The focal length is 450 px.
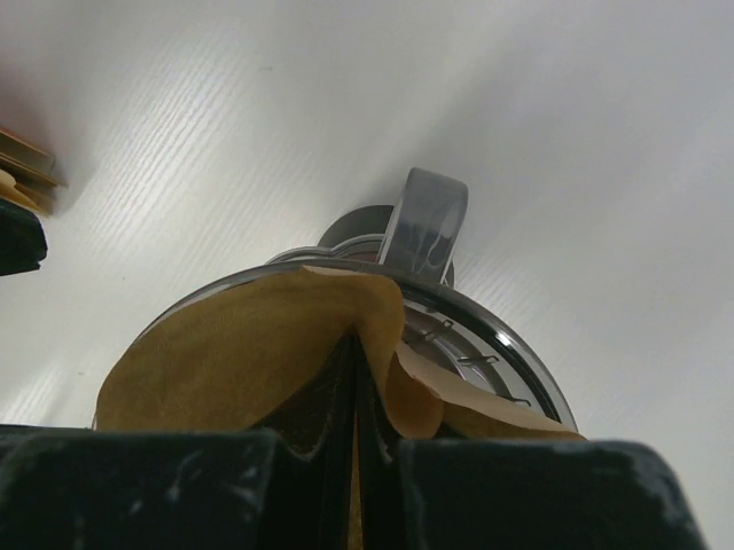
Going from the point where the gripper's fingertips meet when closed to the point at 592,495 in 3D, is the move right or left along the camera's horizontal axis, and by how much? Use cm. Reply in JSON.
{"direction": "right", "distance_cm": 1.9}

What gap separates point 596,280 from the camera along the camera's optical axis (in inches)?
11.24

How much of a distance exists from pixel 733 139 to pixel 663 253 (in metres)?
0.074

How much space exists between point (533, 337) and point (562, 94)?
0.152 meters

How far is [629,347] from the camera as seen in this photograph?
0.295 metres

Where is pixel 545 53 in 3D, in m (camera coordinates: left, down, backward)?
(-0.103, -0.130, -0.256)

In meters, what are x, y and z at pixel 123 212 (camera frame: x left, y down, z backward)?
(0.161, -0.044, -0.295)

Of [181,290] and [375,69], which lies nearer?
[375,69]

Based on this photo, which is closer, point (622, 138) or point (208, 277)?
point (622, 138)

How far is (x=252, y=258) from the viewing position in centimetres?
29.6

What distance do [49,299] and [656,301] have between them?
0.412 metres

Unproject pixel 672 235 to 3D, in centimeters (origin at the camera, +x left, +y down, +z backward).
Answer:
(-19.0, -2.7, -27.6)

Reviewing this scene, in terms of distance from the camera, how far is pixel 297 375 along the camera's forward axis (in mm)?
109

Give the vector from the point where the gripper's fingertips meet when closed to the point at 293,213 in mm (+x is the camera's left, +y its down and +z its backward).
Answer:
(44, -62, -139)

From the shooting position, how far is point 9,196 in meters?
0.270

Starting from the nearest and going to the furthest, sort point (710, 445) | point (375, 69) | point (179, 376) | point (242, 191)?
point (179, 376)
point (375, 69)
point (242, 191)
point (710, 445)

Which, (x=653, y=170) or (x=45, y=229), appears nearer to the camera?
(x=653, y=170)

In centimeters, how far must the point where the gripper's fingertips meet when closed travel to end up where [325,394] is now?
5.9

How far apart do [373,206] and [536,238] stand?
4.11 inches

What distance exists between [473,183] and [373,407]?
0.219 meters

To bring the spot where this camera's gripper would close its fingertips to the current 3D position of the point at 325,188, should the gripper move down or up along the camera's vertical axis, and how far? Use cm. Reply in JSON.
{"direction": "up", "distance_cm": 7.7}

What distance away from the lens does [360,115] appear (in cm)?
27.1

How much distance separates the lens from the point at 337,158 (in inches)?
10.94

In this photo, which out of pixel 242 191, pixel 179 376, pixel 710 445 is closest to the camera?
pixel 179 376

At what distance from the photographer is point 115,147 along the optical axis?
0.934 feet

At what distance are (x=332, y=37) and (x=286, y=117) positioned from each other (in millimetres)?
53

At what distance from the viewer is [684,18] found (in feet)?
0.810
